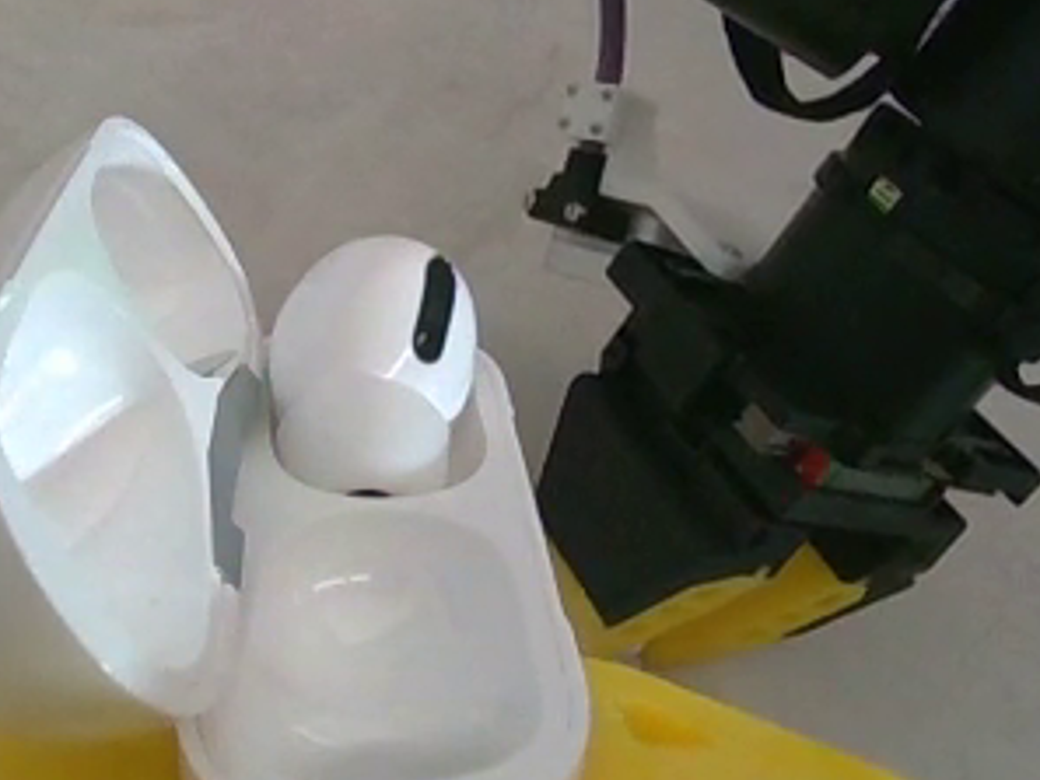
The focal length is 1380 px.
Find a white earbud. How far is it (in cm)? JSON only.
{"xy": [369, 362], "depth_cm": 9.3}
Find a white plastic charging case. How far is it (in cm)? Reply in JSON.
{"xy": [33, 501], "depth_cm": 6.0}
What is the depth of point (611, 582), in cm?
31.3
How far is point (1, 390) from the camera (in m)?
0.07
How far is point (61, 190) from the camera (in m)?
0.09
